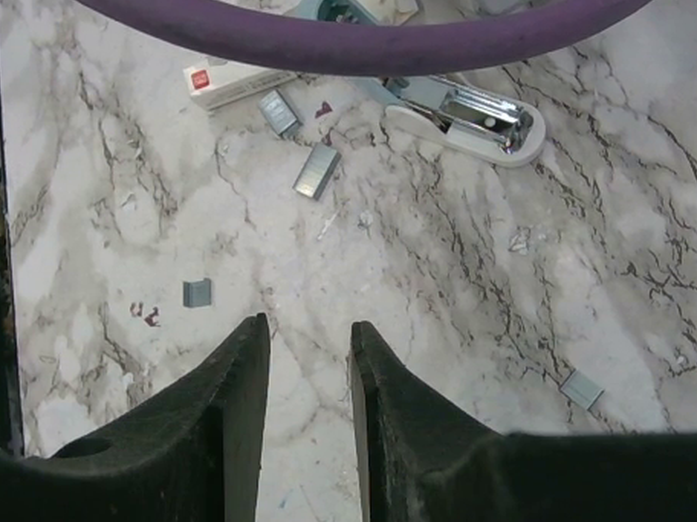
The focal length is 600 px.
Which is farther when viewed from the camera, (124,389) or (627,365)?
(124,389)

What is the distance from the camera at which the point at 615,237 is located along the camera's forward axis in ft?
0.778

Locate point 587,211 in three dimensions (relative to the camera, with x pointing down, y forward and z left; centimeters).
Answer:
(-2.0, 24.3, -9.6)

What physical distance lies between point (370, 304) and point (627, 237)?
107 mm

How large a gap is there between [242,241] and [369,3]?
0.441 feet

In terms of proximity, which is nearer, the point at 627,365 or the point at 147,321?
the point at 627,365

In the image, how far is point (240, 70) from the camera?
294mm

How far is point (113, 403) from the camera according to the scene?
0.302 meters

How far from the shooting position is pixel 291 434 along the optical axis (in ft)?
0.873

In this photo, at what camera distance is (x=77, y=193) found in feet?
1.119

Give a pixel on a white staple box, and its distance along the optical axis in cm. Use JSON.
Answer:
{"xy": [237, 81], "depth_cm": 29.5}

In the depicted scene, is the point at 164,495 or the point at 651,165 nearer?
the point at 164,495

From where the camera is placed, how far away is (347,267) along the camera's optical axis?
27.3 cm

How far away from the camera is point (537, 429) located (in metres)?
0.232

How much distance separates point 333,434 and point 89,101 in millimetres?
246

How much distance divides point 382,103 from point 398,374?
7.80 inches

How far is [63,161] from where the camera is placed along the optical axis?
0.350 m

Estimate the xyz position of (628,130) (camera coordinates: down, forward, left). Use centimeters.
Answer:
(-5.3, 24.4, -11.3)
